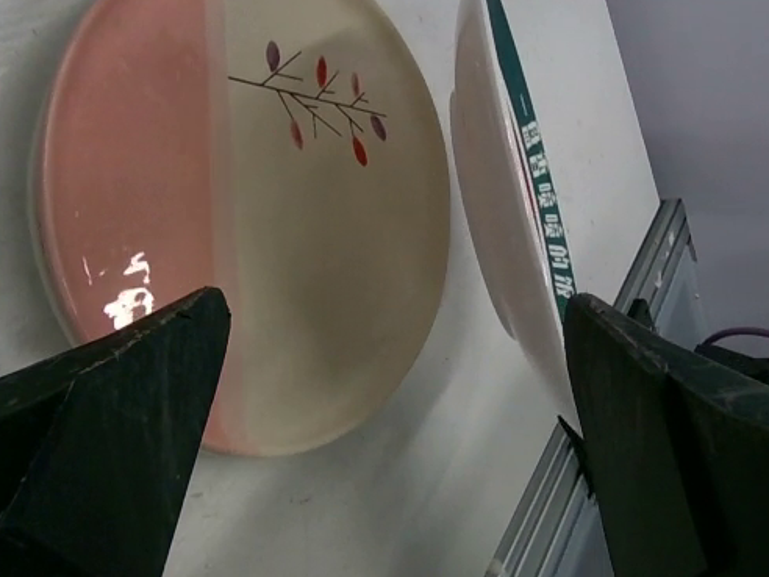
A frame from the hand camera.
Q1. how much left or right till im lined up with the plate near x=241, y=139
Report lengths in centimeters. Count right as positive.
A1. -6.3

Q2. camera to the plate near x=241, y=139 distance pls
Report lengths in centimeters.
A2. 23.9

